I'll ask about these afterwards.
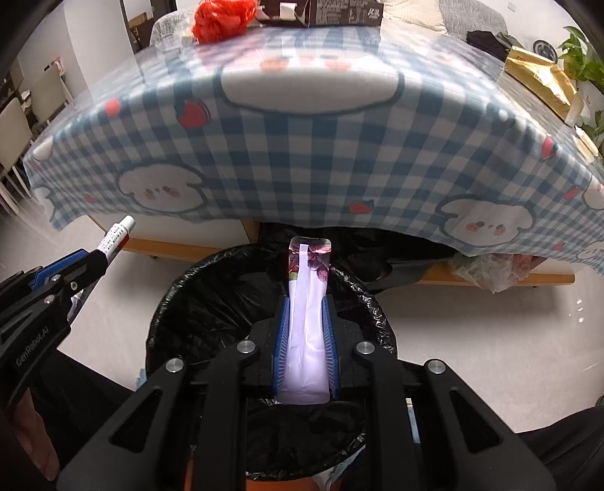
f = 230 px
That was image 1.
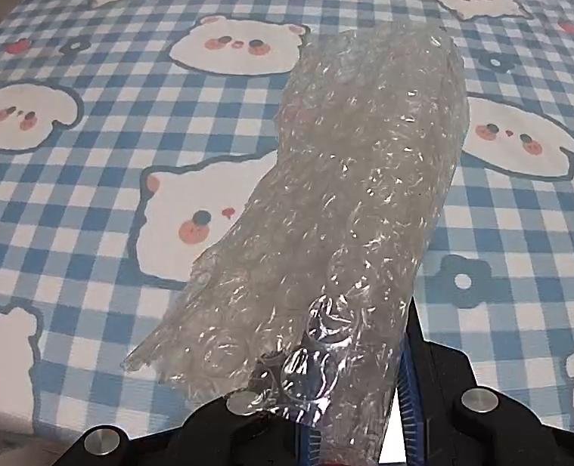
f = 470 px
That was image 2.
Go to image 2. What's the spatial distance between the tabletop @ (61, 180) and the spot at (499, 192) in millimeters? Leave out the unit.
256
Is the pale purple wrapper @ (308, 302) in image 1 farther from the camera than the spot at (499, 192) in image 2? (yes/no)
No.
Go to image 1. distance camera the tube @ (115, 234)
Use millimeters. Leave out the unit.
133
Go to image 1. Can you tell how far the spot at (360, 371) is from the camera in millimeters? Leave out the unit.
64
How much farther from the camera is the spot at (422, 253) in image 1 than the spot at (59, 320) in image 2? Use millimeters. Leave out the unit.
109
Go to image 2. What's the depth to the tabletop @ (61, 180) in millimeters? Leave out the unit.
255
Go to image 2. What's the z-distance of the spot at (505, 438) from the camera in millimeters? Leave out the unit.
63
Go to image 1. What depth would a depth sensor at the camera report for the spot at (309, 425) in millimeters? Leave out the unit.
247
